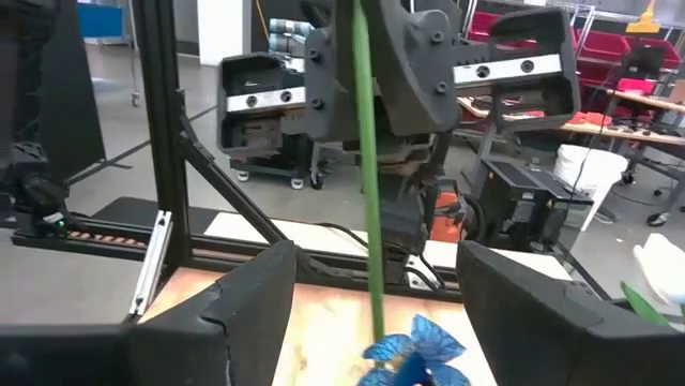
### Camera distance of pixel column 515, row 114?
The camera is 169 millimetres from pixel column 515, row 114.

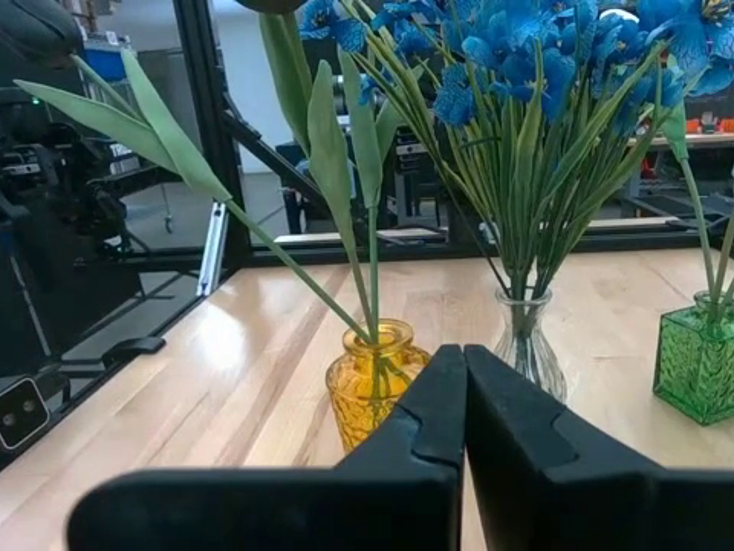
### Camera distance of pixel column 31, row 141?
The camera is 547 millimetres from pixel column 31, row 141.

